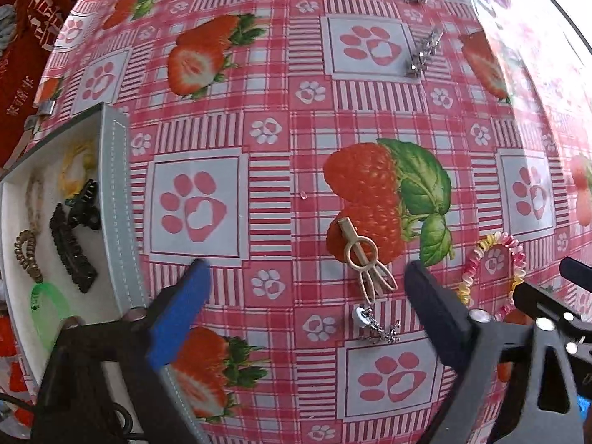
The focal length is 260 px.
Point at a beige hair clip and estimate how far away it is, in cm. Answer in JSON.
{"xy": [371, 269], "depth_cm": 14.4}
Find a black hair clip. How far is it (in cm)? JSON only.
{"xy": [84, 199], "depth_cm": 13.8}
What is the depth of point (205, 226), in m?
0.15
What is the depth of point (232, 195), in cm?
15.3
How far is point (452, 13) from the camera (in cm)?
18.5
